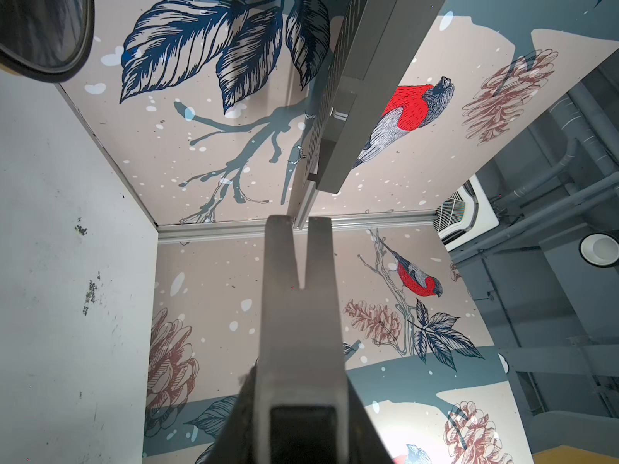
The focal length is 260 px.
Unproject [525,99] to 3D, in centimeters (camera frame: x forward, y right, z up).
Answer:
(59.4, 47.1, 27.2)

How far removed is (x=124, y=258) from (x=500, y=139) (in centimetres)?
93.1

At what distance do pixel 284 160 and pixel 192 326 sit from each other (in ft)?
1.58

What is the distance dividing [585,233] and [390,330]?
1819mm

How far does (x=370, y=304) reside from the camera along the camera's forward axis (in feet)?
2.62

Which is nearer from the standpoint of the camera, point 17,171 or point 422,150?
point 17,171

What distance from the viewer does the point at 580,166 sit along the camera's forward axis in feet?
5.52

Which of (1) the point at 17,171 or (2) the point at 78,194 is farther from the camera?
(2) the point at 78,194

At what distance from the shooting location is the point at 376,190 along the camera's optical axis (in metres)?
0.81

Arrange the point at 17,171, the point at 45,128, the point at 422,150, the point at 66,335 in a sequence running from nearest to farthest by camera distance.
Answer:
1. the point at 17,171
2. the point at 45,128
3. the point at 66,335
4. the point at 422,150

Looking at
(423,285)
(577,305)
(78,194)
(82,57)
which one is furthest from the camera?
(577,305)

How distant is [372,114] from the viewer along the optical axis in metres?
0.30

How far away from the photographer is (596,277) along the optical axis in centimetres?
170.0

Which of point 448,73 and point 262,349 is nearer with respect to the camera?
point 262,349

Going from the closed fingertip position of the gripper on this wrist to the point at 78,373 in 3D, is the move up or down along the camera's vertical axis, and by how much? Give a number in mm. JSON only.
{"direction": "down", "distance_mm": 129}

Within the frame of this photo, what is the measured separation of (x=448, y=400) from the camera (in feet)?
2.37

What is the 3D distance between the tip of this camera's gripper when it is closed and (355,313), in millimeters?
717

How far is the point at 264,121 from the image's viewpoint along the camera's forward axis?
50.3cm

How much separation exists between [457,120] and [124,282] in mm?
777

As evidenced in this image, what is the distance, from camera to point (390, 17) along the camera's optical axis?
0.22m

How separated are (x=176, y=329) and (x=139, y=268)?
0.684 feet

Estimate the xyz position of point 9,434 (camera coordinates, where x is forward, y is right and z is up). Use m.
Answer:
(0.232, -0.281, -0.177)

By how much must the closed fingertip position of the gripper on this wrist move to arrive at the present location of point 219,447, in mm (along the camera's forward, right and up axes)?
(-36, -16, 2)

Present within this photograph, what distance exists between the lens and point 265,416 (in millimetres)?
61

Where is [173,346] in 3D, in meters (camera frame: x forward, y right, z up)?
(0.670, -0.356, -0.281)

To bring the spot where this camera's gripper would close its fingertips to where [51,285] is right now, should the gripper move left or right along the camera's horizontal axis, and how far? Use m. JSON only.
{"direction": "left", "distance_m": 0.300}

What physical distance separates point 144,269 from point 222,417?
0.38 m
